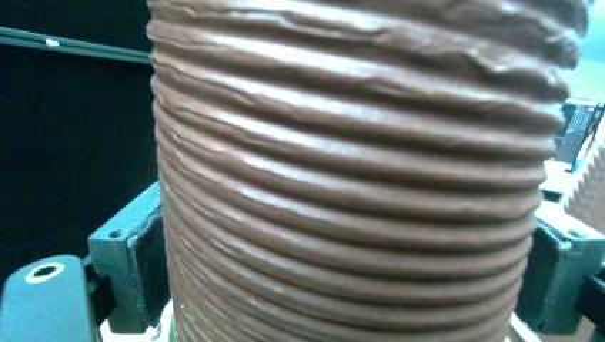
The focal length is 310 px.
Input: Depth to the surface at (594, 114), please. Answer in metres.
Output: 1.501 m.
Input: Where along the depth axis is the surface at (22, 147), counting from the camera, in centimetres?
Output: 88.6 cm.
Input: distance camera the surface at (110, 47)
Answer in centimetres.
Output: 103.2 cm.
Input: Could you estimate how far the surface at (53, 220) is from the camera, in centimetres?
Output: 101.7 cm.
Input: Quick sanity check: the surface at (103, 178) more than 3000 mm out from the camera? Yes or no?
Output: No.
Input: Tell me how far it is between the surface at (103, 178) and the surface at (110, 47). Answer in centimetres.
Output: 46.9 cm.
